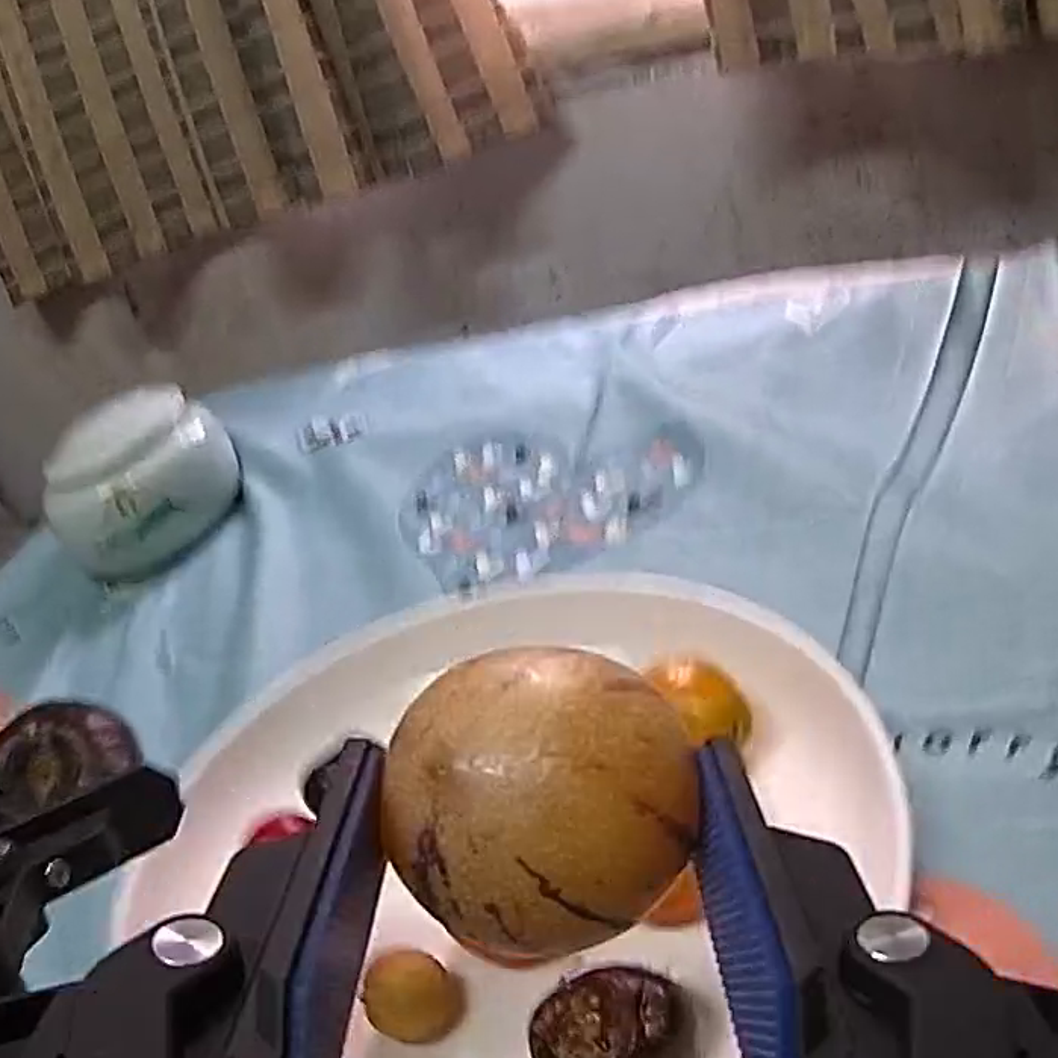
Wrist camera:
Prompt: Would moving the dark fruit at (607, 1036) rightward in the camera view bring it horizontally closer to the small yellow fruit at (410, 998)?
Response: no

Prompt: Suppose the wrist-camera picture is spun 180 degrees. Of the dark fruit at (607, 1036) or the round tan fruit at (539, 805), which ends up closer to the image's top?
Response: the dark fruit

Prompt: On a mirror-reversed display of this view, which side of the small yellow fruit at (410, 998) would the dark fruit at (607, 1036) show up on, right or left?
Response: left

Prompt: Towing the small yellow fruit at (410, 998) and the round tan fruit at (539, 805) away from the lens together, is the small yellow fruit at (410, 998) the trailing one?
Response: no

